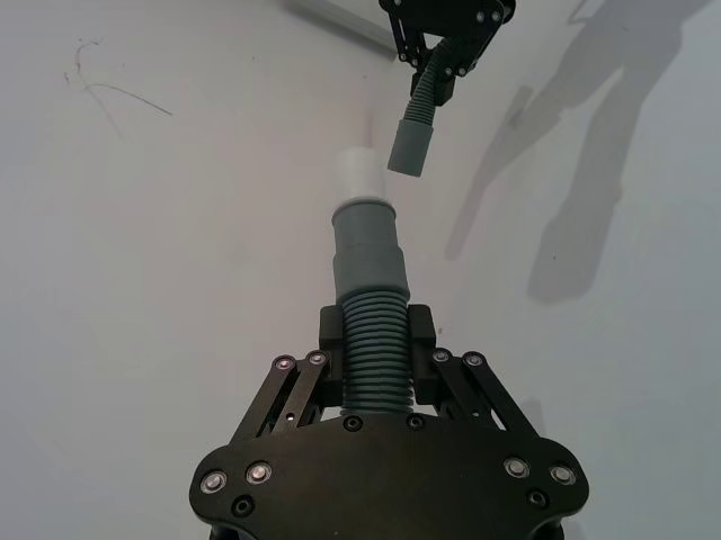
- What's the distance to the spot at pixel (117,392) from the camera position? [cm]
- 35.2 cm
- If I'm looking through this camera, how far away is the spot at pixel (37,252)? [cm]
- 38.1 cm
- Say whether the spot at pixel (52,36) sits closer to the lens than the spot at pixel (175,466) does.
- No
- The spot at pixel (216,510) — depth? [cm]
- 9.8 cm
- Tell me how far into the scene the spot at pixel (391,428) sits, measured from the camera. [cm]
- 11.7 cm
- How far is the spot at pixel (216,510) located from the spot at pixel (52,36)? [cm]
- 54.8 cm
